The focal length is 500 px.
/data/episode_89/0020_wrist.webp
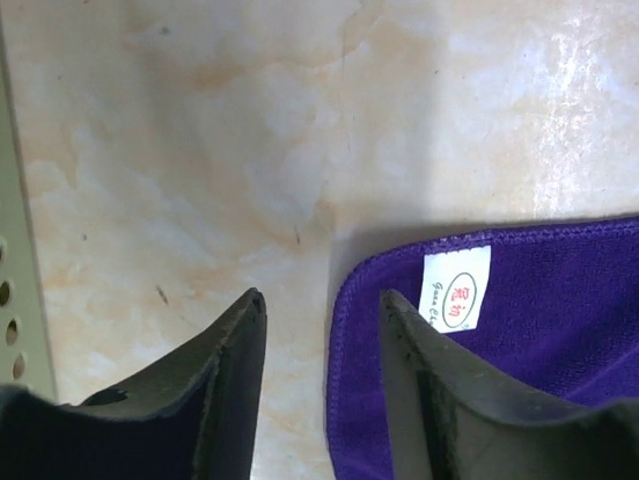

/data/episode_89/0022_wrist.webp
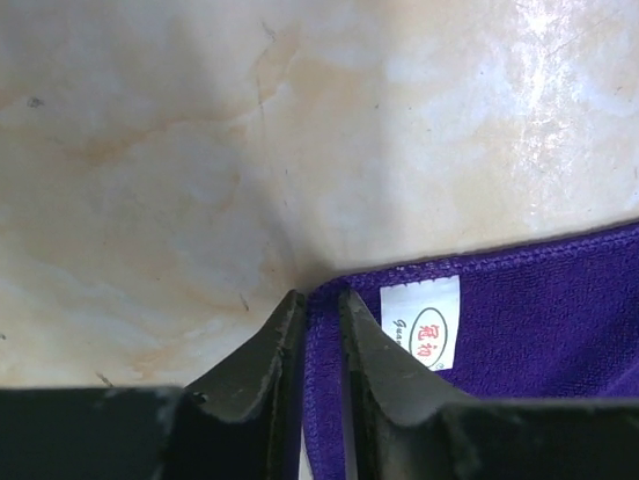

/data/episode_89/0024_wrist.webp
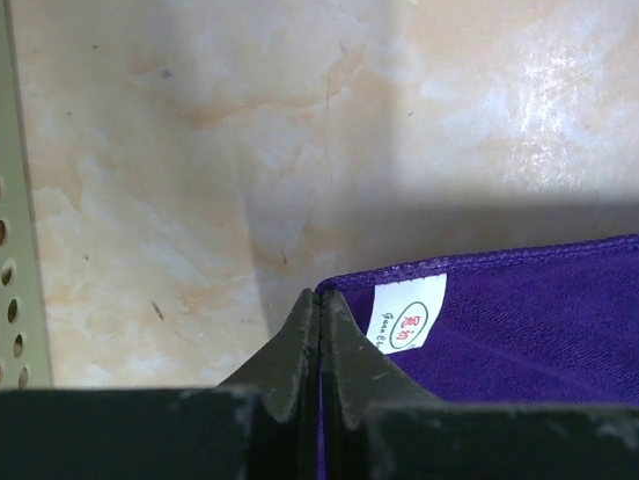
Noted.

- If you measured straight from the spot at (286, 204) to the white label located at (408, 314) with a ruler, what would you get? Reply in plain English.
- 5.8 cm or so.
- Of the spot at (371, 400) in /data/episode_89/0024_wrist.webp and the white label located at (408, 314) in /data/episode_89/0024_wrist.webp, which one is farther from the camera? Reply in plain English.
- the white label located at (408, 314) in /data/episode_89/0024_wrist.webp
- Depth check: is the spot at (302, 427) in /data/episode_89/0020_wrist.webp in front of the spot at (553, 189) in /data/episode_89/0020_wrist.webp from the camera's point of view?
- No.
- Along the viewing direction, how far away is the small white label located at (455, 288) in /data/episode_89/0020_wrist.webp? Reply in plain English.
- It's about 18.1 cm away.
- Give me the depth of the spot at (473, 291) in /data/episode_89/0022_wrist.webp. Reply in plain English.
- It's roughly 15.1 cm from the lens.
